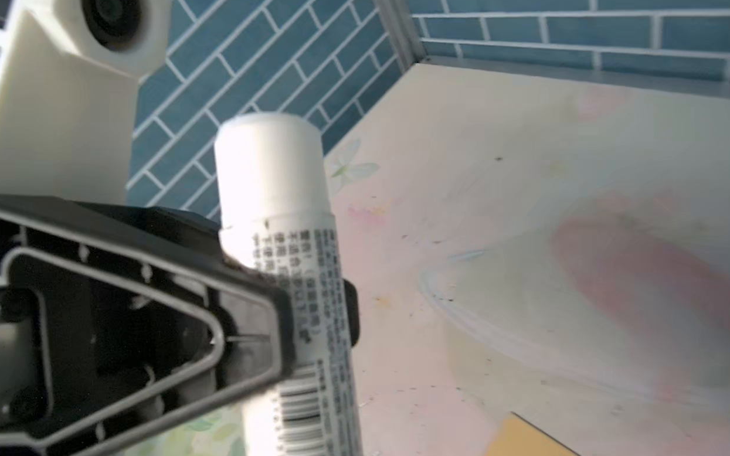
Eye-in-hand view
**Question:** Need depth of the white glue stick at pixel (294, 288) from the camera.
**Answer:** 76 millimeters.

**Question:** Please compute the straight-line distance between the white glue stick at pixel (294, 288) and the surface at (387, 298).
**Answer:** 373 millimeters.

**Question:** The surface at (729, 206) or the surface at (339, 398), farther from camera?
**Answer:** The surface at (729, 206).

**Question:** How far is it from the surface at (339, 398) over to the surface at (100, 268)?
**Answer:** 57 millimeters.

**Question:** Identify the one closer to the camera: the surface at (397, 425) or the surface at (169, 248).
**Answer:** The surface at (169, 248).

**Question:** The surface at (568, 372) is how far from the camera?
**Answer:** 325 millimeters.

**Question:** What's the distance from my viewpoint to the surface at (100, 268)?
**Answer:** 77 millimeters.

